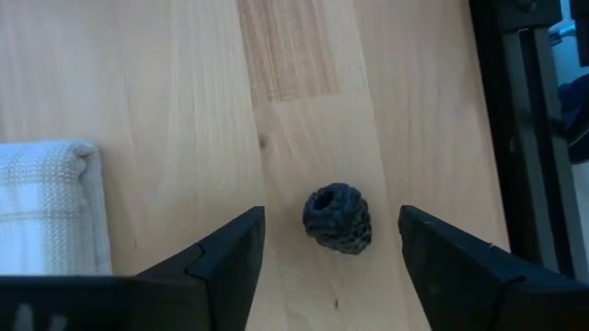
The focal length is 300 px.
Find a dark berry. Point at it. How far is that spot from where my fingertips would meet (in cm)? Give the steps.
Where the fingertips would meet: at (325, 220), depth ~ 11.0 cm
Dark berry: at (338, 218), depth ~ 10.0 cm
Ahead = object depth - fingertip depth = 10.0 - 11.0 = -1.0 cm
Right of the fingertips ~ 0.4 cm
Down from the fingertips ~ -0.2 cm
Total distance = sqrt(ahead**2 + right**2 + down**2) = sqrt((-1.0)**2 + 0.4**2 + (-0.2)**2) = 1.1 cm
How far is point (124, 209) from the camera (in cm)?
11.2
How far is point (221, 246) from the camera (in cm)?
7.4
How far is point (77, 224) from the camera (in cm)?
9.6
